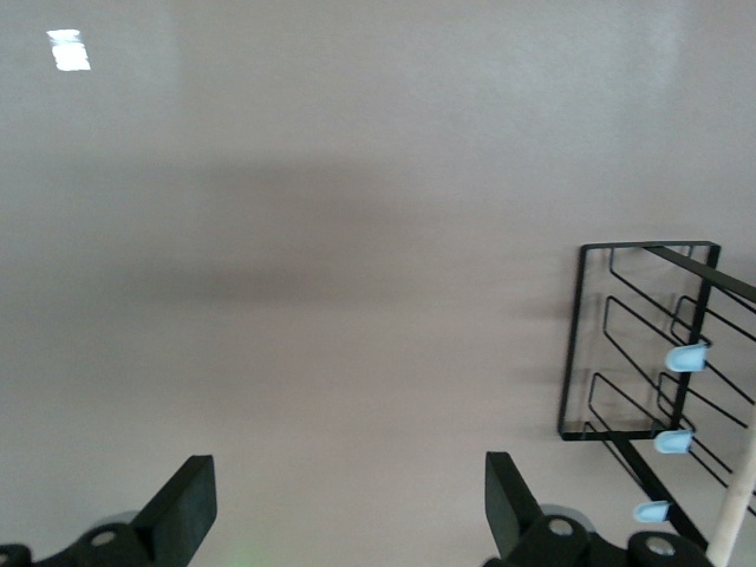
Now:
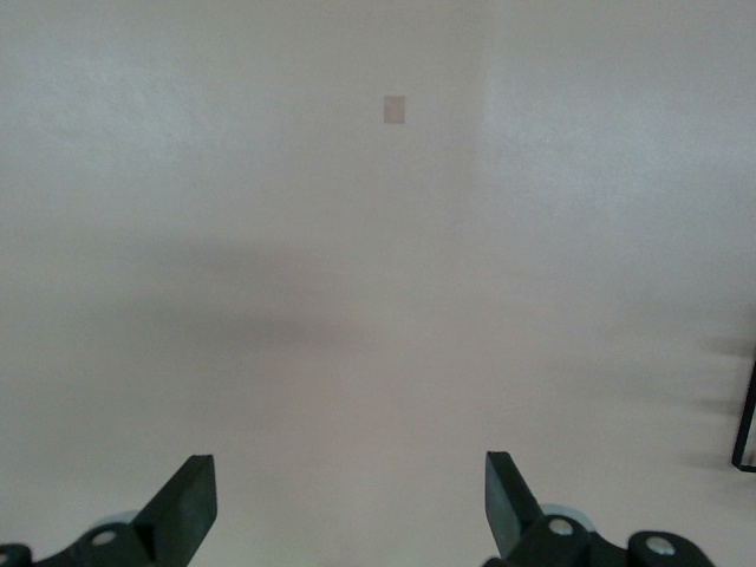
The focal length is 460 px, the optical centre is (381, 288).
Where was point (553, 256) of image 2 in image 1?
[313, 224]
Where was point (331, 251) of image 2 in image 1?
[47, 242]
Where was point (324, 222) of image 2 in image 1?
[27, 208]
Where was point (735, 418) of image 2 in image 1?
[556, 386]
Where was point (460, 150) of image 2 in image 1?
[167, 101]
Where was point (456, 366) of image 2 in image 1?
[230, 360]
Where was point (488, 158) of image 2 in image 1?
[206, 108]
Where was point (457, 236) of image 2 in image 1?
[193, 211]
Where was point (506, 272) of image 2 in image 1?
[261, 248]
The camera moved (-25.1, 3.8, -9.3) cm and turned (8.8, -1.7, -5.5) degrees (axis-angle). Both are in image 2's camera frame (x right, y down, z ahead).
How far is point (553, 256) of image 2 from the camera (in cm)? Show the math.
In image 1: (313, 224)
Lens distortion: small
Without the rotation = (313, 224) rotated by (-8.8, 1.7, 5.5) degrees = (331, 290)
Parallax in x = 331 − 553 = -222 px
Pixels from centre = 331 − 381 = -50 px
Depth = (focal length × move right − pixels from centre × move ahead) ÷ parallax = (460 × (-25.1) − (-50) × (-9.3)) ÷ (-222) = (-11546 − 465) ÷ (-222) = -12011 ÷ (-222) = 54.1 cm
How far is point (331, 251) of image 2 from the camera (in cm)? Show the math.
In image 1: (47, 242)
Lens distortion: small
Without the rotation = (47, 242) rotated by (-8.8, 1.7, 5.5) degrees = (73, 283)
Parallax in x = 73 − 331 = -258 px
Pixels from centre = 73 − 381 = -308 px
Depth = (focal length × move right − pixels from centre × move ahead) ÷ parallax = (460 × (-25.1) − (-308) × (-9.3)) ÷ (-258) = (-11546 − 2864.4) ÷ (-258) = -14410.4 ÷ (-258) = 55.9 cm
